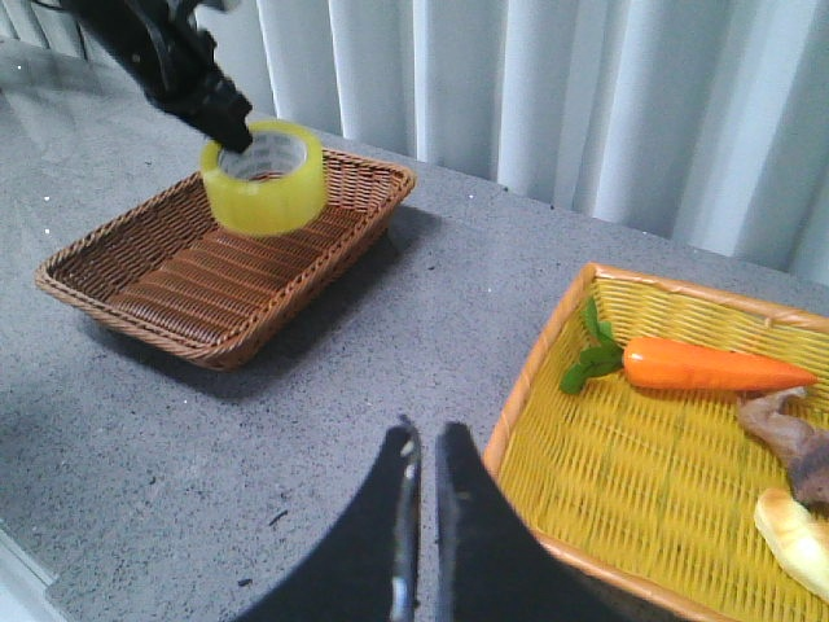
### Does the tape at <266, 191> need to move down or up in the image so that it reaches the yellow basket at <637, 485>?
down

### Is the tape at <266, 191> too wide relative to a 5 cm gripper opening? Return a boolean.
true

### Is the tape at <266, 191> to the left or right of the yellow basket at <637, 485> in the image?
left

### Right or left: which way would the brown wicker basket at <197, 290> need to move to be horizontally centred in the frame?
right

### with the yellow basket at <637, 485> as reference, is the brown wicker basket at <197, 290> up or down in the image
up

